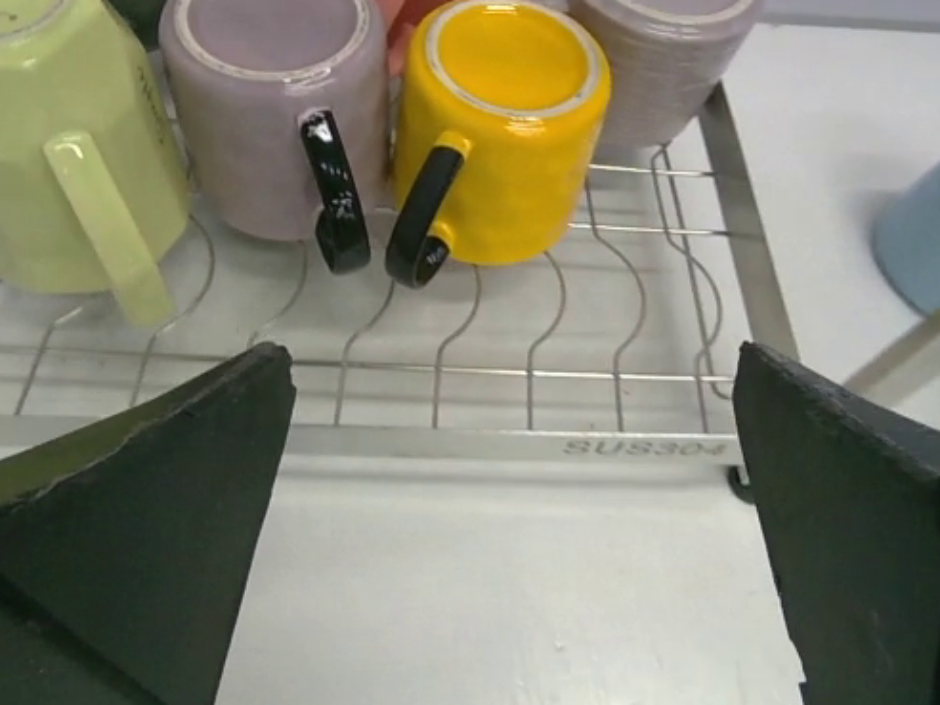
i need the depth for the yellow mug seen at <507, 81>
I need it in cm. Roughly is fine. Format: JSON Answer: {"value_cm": 29}
